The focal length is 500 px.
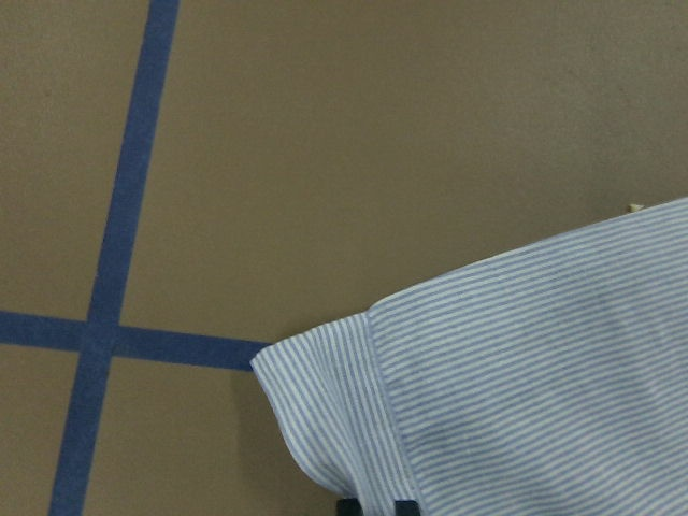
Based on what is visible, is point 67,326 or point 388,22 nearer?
point 67,326

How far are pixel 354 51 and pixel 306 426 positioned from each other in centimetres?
13.5

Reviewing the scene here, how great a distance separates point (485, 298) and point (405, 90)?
0.272 feet

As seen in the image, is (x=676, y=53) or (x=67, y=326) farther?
(x=676, y=53)

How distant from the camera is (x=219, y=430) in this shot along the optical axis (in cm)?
16.2

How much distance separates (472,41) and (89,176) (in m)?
0.150

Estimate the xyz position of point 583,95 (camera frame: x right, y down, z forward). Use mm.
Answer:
(96, -67, 201)

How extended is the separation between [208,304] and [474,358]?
92 millimetres

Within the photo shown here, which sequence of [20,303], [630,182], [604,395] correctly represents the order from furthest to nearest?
[630,182]
[604,395]
[20,303]

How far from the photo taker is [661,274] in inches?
7.43

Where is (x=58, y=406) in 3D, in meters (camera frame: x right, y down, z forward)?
(-0.089, 0.046, 0.155)

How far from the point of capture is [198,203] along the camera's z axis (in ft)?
0.561

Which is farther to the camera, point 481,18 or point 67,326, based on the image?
point 481,18

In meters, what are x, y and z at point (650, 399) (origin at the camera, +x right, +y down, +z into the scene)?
(0.111, 0.050, 0.180)

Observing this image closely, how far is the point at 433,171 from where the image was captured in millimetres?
186

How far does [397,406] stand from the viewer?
165 millimetres

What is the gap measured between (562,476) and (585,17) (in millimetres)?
180

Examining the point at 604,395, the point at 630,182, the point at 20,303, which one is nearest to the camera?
the point at 20,303

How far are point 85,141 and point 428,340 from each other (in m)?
0.134

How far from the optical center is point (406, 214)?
7.17 inches

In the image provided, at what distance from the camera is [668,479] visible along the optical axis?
175mm

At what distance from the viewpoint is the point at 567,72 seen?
0.660ft

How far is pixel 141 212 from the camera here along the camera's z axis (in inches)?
6.60
